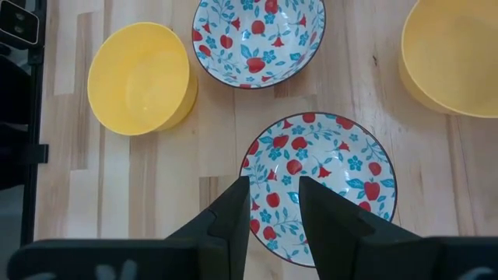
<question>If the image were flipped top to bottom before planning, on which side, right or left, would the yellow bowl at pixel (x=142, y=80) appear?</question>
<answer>left</answer>
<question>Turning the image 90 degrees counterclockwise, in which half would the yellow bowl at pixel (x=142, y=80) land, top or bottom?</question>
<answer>bottom</answer>
